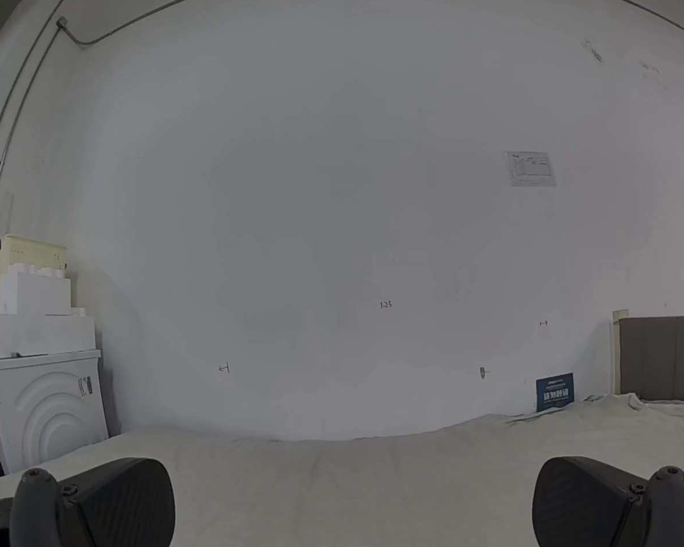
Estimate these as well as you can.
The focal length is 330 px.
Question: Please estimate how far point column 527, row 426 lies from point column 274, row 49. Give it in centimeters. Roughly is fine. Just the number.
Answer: 196

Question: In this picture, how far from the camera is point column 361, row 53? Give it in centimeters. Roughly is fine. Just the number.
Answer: 134

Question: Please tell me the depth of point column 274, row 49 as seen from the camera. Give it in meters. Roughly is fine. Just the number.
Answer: 1.40

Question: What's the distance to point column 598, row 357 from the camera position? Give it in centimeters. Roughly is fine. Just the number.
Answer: 103

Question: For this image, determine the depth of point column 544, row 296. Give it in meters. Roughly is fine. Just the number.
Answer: 1.10

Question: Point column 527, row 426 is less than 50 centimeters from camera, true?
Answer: No

